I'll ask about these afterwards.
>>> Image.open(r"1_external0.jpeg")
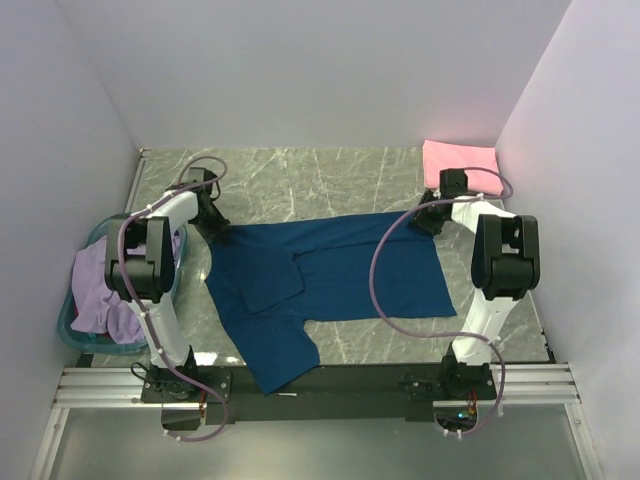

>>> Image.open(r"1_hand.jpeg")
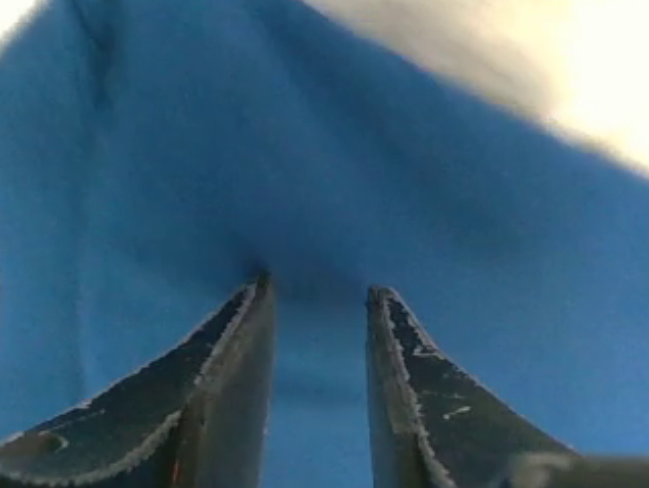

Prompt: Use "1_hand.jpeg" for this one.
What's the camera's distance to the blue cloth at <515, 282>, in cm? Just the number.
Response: 17.8

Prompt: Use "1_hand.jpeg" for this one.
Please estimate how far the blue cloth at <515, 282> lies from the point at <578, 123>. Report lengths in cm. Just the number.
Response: 3.8

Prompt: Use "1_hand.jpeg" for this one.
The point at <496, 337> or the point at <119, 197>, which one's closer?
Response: point at <119, 197>

